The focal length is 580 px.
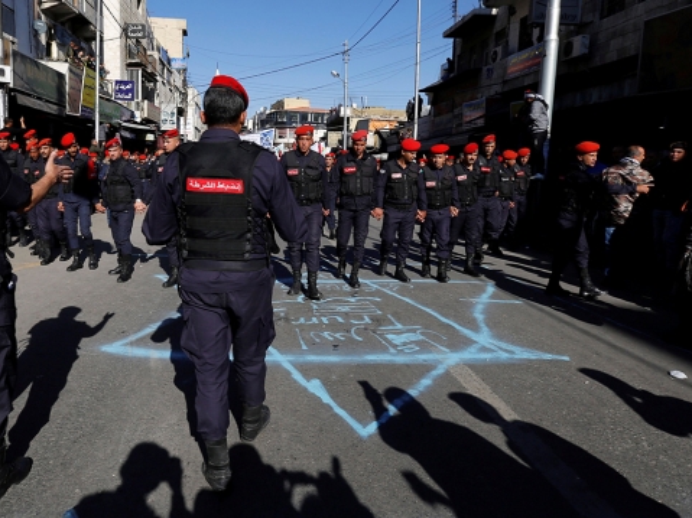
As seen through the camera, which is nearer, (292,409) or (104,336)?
(292,409)

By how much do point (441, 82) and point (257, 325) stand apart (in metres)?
26.5

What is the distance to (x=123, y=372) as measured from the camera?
14.0 ft

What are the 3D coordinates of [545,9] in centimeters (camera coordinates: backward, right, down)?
(-1394, 467, -588)

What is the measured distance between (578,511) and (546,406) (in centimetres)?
125

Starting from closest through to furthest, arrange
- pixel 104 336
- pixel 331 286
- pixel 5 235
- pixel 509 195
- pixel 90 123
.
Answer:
pixel 5 235, pixel 104 336, pixel 331 286, pixel 509 195, pixel 90 123

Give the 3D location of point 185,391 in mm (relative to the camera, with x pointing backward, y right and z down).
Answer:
(-3962, -1107, 916)

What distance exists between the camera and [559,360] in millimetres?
4984

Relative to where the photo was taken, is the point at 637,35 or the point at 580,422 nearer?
the point at 580,422

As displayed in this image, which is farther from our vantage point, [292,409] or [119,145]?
[119,145]

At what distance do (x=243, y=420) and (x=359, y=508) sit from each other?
93cm

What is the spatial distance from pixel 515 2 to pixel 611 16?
24.6 feet

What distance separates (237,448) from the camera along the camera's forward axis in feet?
10.6

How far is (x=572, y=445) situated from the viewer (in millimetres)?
3402

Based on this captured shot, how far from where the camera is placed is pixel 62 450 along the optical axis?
308cm

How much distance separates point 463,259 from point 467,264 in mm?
1582

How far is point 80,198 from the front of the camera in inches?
340

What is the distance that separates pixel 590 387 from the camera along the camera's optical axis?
4.35 meters

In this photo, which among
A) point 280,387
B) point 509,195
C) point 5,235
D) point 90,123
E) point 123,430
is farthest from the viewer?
point 90,123

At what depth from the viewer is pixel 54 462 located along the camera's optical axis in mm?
2960

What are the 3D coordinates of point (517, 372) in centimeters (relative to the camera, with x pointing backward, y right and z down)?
(-461, 134, 89)

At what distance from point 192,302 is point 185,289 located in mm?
76

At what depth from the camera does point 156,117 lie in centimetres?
4160
